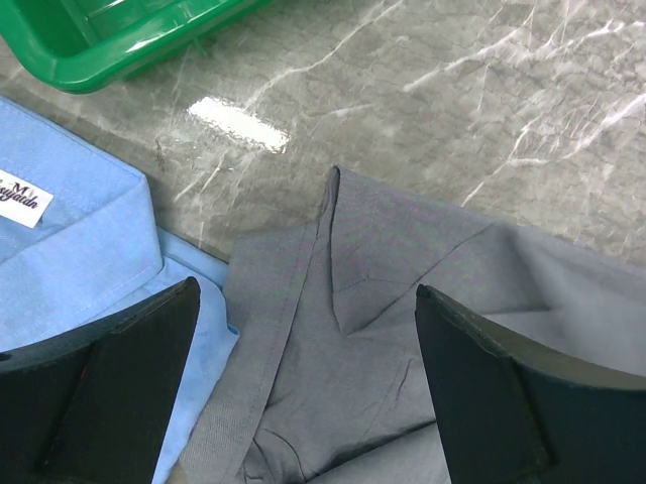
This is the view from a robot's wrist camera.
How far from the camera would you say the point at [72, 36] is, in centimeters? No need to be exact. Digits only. 18
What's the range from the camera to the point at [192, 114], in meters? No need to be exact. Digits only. 0.22
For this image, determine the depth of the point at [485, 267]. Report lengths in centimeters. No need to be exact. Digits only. 26
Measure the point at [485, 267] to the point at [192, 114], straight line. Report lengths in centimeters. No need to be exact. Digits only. 21
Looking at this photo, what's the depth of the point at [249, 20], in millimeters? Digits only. 215
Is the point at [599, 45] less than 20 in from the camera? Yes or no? Yes
